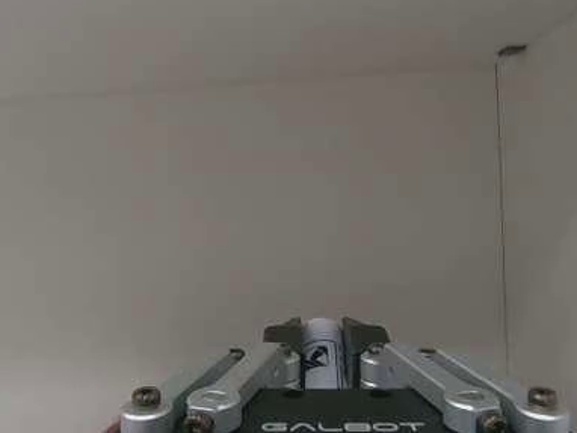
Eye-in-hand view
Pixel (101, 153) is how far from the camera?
roughly 38.4 centimetres
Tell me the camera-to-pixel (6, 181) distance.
roughly 39.1 centimetres
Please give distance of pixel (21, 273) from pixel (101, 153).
roughly 9.8 centimetres
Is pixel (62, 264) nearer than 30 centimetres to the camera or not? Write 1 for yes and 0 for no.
0
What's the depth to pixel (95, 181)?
roughly 38.6 centimetres
